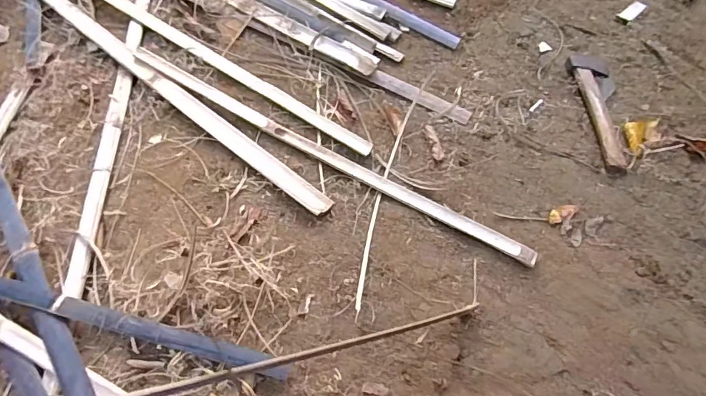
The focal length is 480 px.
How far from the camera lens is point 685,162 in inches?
35.12

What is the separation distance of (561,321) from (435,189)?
11.76 inches

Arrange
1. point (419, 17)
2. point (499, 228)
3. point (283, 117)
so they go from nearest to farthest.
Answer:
point (499, 228), point (283, 117), point (419, 17)

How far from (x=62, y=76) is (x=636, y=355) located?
1208 mm

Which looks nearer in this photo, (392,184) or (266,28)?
(392,184)

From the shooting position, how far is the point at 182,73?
1005mm

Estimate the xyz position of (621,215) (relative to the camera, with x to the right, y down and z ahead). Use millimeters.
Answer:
(472, 31, 846)

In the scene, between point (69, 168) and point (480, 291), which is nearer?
point (480, 291)

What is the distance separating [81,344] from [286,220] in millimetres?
370

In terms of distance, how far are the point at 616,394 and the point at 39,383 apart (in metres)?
0.859

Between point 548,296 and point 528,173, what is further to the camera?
point 528,173

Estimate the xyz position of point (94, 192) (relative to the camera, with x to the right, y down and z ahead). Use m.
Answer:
(-0.474, -0.010, 0.883)

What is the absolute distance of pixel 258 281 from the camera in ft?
2.534

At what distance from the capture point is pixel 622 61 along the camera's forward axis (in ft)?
3.340

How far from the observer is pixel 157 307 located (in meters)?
0.753

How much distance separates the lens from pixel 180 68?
1.020m

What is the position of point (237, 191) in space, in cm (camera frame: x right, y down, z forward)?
(-21.0, -1.1, 87.1)

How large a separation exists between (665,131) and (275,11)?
832 millimetres

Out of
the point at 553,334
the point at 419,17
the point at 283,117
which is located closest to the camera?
the point at 553,334

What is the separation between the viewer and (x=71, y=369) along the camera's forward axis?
71.1 cm

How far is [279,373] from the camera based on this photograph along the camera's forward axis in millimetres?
726

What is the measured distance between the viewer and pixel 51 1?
1.093 meters

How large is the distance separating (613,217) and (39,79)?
1173 mm
